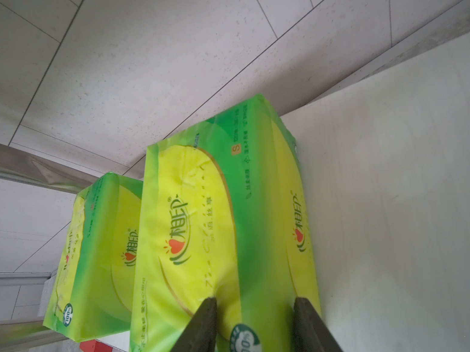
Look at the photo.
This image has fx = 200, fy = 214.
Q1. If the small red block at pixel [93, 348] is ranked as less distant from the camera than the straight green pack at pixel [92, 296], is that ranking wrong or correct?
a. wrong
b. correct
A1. a

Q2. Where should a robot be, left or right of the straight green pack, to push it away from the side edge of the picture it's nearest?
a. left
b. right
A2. a

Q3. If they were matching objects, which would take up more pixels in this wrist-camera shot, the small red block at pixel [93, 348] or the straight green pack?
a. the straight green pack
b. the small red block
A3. a

